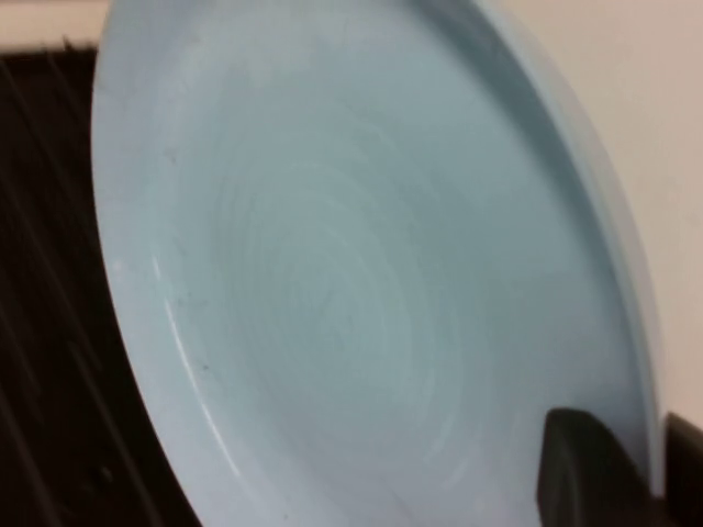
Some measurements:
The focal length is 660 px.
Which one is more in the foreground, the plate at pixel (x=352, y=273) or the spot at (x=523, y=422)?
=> spot at (x=523, y=422)
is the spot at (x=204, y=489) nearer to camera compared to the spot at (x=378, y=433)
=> Nope
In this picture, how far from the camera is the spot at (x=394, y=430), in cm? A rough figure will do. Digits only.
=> 16
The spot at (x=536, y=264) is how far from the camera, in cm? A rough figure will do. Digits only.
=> 12
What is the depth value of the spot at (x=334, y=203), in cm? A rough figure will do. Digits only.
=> 15
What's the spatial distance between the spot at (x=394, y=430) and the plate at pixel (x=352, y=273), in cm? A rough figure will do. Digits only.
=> 4
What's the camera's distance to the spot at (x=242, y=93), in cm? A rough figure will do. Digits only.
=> 16
